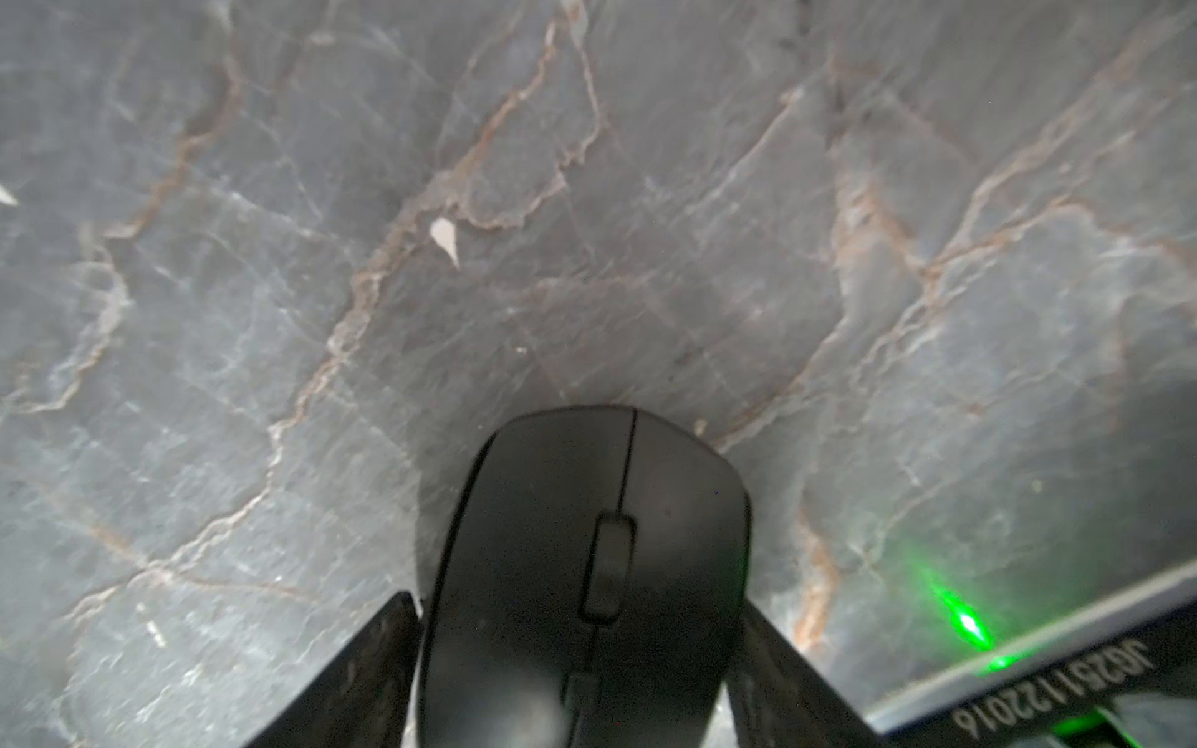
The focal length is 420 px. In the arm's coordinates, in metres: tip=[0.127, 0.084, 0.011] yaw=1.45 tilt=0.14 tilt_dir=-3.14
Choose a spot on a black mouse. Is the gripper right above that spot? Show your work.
Black mouse: pixel (583, 550)
Going straight down, the gripper lands at: (579, 613)
Error right in the image ≈ 0.002 m
Error up in the image ≈ 0.027 m
Image right, in the arm's axes = (cos(yaw), sin(yaw)) = (cos(1.45), sin(1.45)) = (0.121, 0.993)
Image up, in the arm's axes = (-sin(yaw), cos(yaw)) = (-0.993, 0.121)
Move = error right × image right + error up × image up = 0.002 × (0.121, 0.993) + 0.027 × (-0.993, 0.121) = (-0.027, 0.005) m
Target = tip + move = (0.127, 0.084) + (-0.027, 0.005) = (0.100, 0.089) m
Distance to move = √((-0.027)² + 0.005²) = 0.027 m
Lined up (within 0.02 m)? 0.027 ≥ 0.02, so no
